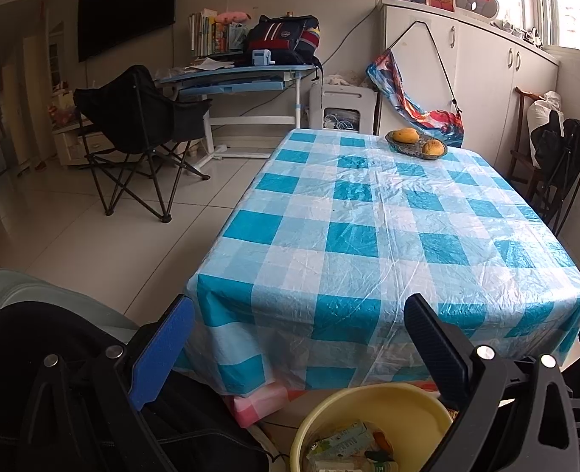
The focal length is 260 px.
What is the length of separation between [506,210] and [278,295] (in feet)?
1.239

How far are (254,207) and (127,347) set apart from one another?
0.258 metres

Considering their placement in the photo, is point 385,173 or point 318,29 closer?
point 385,173

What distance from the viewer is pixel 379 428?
358 millimetres

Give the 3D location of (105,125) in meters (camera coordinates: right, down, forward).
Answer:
(-0.811, -0.463, 0.851)

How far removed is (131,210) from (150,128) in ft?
1.533

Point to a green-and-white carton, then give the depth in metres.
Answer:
(342, 445), 0.346 metres

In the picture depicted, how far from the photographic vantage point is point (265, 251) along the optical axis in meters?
0.253

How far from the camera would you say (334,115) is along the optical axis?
1.260m

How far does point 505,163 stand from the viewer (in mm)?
1131

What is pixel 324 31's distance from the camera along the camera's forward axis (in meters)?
1.141

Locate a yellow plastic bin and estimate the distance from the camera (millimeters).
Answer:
[388,396], 297 millimeters

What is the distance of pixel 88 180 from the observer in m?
1.456

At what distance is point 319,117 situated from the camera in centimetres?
126.2

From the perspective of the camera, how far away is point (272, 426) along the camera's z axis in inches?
17.24

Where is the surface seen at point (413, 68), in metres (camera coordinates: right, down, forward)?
(0.607, -0.825, 0.993)

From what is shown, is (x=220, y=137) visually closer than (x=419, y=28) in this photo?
No

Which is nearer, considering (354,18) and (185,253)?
(185,253)

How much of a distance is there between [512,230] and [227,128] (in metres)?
1.673
